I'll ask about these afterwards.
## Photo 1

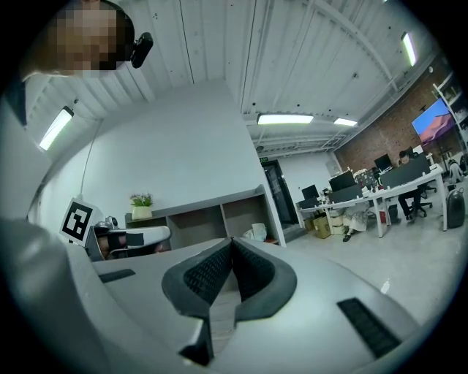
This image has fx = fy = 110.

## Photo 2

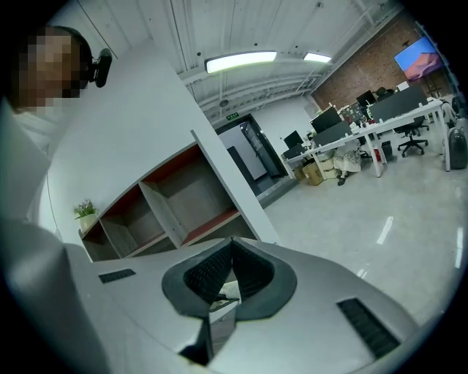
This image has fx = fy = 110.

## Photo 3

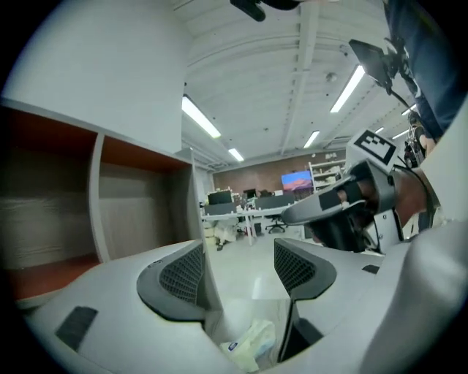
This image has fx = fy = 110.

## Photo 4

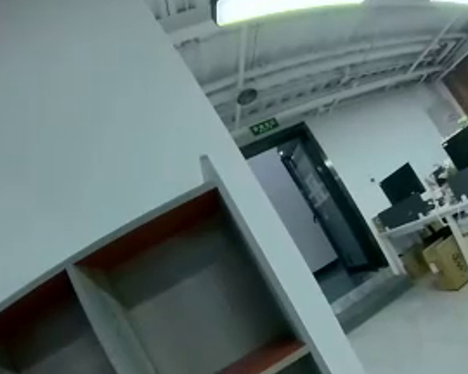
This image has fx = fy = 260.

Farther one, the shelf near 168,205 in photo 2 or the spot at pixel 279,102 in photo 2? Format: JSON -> {"result": "spot at pixel 279,102 in photo 2"}
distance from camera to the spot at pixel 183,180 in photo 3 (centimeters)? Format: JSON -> {"result_cm": 34.0}
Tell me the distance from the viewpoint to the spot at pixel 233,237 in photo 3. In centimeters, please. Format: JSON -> {"result_cm": 274.1}
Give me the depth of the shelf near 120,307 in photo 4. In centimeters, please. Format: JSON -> {"result_cm": 42.1}
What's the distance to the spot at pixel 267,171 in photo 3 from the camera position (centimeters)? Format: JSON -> {"result_cm": 483.2}
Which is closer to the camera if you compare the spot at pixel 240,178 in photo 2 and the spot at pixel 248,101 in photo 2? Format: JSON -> {"result": "spot at pixel 240,178 in photo 2"}
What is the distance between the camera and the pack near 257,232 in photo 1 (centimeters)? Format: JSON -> {"result_cm": 58.6}
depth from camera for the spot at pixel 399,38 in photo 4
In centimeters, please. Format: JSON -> {"result_cm": 304.6}
